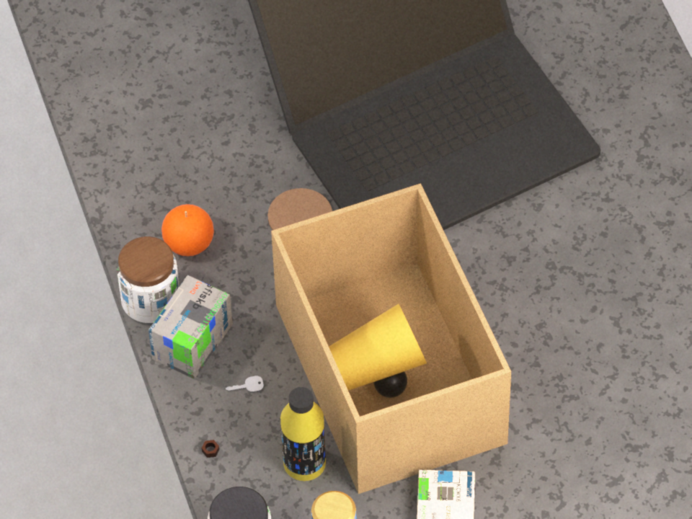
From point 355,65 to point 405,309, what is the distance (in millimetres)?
365

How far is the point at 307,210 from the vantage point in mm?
4080

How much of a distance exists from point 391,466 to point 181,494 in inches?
37.99

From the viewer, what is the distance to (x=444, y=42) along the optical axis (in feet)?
13.749

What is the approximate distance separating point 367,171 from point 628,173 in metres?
0.347

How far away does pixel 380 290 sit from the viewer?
4.008m

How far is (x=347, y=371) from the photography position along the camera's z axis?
383.8cm

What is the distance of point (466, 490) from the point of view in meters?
3.810

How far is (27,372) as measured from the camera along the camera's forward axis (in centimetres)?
485.5

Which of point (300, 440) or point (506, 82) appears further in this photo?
point (506, 82)

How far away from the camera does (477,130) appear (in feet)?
13.575

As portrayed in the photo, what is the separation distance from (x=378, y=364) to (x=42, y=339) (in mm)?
1174

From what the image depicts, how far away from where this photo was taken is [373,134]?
4137 mm

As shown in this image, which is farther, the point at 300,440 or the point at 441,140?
the point at 441,140

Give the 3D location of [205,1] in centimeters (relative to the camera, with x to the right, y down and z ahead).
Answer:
(-19.4, -35.8, 428.7)

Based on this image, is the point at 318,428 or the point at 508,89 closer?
the point at 318,428

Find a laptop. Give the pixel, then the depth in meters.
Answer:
(418, 101), 4.168 meters

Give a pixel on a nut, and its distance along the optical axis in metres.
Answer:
(210, 444), 3.879 metres

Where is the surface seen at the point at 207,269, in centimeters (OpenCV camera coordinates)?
(-18.0, 1.3, 403.5)
